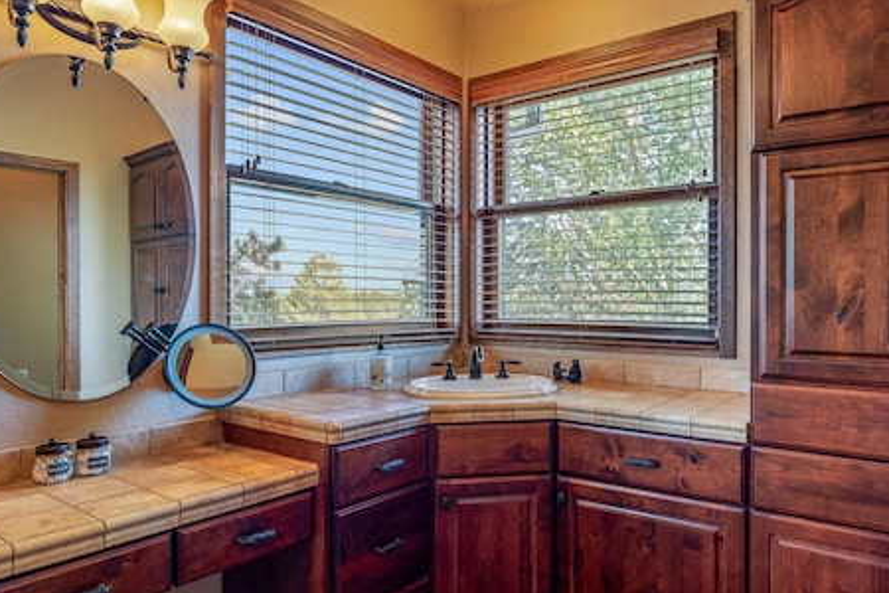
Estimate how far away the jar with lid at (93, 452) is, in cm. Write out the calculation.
Edges: (92, 432), (92, 476)
True size: about 11.9 cm
Size in pixels = 476 - 432 = 44 px
Focal length: about 630 px
Depth = focal length * true size / size in pixels = 630 * 11.9 / 44 = 170.4 cm
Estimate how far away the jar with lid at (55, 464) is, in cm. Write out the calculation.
Edges: (52, 438), (52, 484)
True size: about 11.7 cm
Size in pixels = 484 - 438 = 46 px
Depth = focal length * true size / size in pixels = 630 * 11.7 / 46 = 160.2 cm
